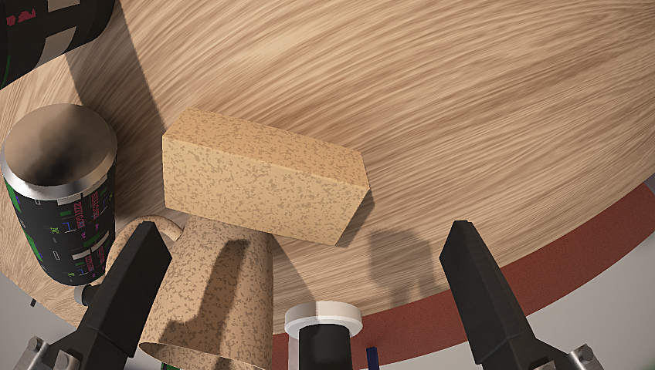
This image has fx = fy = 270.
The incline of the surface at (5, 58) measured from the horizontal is 89°.
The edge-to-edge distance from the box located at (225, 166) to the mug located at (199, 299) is 16 mm.
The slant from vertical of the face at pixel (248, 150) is 0°.
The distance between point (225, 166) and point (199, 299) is 66 mm.
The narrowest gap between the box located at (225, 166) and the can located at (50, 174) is 33 mm.
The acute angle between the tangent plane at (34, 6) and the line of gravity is 0°.
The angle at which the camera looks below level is 50°.
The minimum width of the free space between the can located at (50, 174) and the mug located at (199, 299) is 14 mm.
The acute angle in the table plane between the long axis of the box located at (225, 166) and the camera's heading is 67°.
